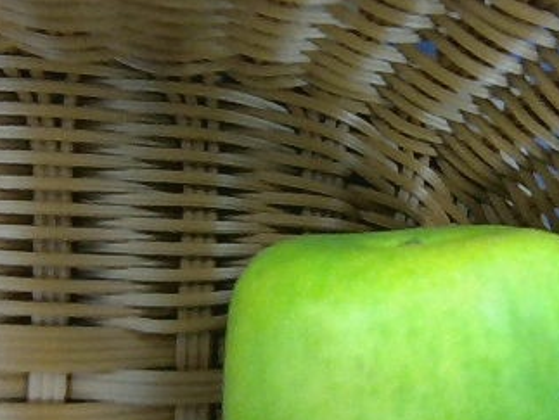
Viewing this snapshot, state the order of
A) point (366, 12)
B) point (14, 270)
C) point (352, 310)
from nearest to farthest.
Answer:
point (352, 310)
point (366, 12)
point (14, 270)

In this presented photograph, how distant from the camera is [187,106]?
0.196 metres

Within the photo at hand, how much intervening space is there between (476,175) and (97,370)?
105 mm

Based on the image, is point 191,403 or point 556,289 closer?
point 556,289

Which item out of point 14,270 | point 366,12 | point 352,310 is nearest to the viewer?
point 352,310

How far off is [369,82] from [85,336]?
9.1cm

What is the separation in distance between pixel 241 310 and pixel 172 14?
2.59 inches

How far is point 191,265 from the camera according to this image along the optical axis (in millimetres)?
199

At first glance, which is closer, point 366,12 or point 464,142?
point 366,12

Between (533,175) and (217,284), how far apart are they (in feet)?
0.273

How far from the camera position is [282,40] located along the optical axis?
18.4 cm

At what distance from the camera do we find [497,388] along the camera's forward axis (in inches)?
5.92

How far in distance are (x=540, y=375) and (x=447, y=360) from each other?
19 millimetres

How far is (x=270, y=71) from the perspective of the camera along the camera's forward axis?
0.195 metres

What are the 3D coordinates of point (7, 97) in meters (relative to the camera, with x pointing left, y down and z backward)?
(0.063, -0.027, -0.193)

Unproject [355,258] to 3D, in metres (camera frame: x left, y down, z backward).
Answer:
(-0.015, 0.010, -0.162)

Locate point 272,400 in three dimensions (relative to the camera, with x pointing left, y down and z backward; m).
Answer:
(0.001, 0.037, -0.158)

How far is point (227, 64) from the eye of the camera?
193 mm

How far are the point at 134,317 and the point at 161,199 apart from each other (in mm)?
29

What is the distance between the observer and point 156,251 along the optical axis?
19.7 centimetres

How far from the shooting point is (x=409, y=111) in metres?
0.198

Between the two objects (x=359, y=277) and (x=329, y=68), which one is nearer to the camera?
(x=359, y=277)

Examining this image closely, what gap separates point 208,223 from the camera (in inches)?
7.83
